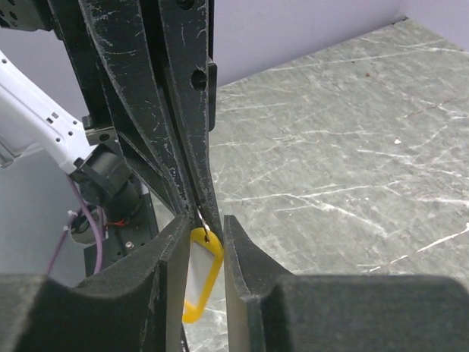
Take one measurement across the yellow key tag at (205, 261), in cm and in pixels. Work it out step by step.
Actual size ≈ 4.1 cm
Opposite edges: (200, 317), (208, 231)
Size in the image = sqrt((208 - 200)^2 + (317 - 231)^2) = 86 px
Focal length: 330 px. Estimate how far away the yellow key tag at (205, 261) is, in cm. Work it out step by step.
Distance = focal length * actual size / size in the image = 330 * 4.1 / 86 = 15.7 cm
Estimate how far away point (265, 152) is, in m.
0.61
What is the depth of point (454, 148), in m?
0.53
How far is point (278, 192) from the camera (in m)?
0.55
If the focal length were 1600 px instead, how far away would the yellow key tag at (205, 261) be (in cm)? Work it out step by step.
Distance = focal length * actual size / size in the image = 1600 * 4.1 / 86 = 76.3 cm
